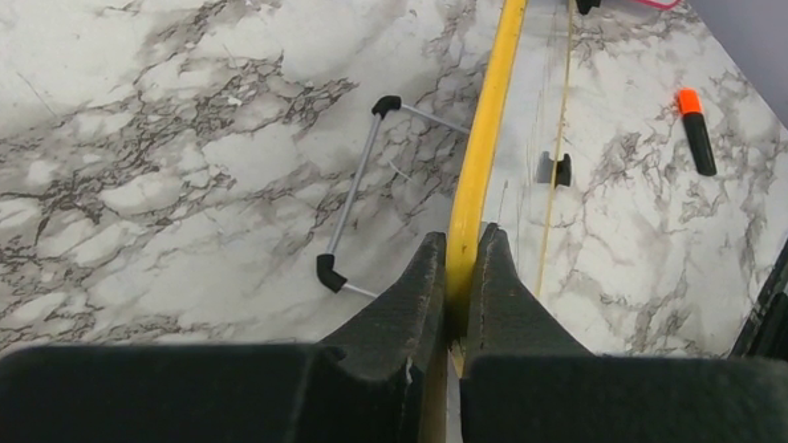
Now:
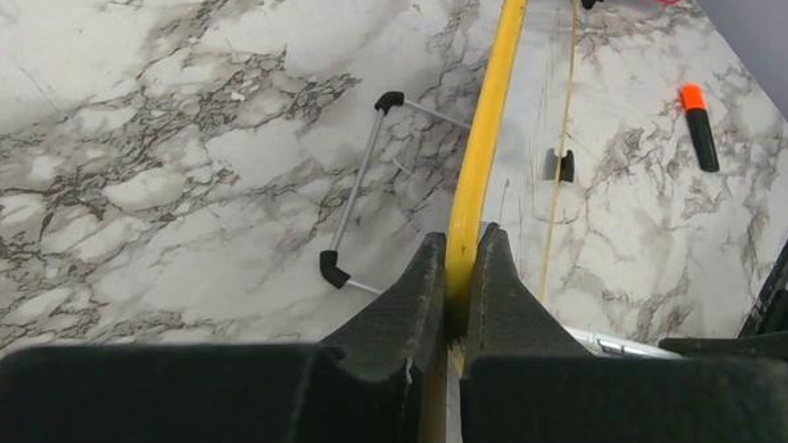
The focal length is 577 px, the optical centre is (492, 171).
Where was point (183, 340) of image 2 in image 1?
[180, 342]
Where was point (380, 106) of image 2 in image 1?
[377, 111]
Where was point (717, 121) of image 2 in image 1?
[713, 125]
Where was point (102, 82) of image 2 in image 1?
[99, 87]
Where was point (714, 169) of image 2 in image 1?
[711, 172]
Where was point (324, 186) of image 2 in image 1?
[321, 190]
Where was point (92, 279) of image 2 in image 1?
[88, 283]
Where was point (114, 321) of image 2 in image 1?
[110, 325]
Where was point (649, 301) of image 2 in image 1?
[647, 305]
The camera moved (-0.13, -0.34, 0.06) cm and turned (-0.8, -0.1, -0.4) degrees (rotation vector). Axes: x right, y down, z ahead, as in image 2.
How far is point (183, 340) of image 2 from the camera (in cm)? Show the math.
In image 1: (180, 342)
Lens distortion: small
Corrected for the turn = (180, 342) rotated by (0.8, 0.1, 0.4) degrees = (181, 331)
Parallax in y = 331 − 340 = -9 px, too small to triangulate
Estimated depth ≈ 29.7 cm
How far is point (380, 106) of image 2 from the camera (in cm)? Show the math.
In image 1: (377, 111)
Lens distortion: small
Corrected for the turn = (377, 111) rotated by (0.8, 0.1, 0.4) degrees = (378, 102)
Parallax in y = 102 − 106 = -4 px, too small to triangulate
Estimated depth ≈ 42.8 cm
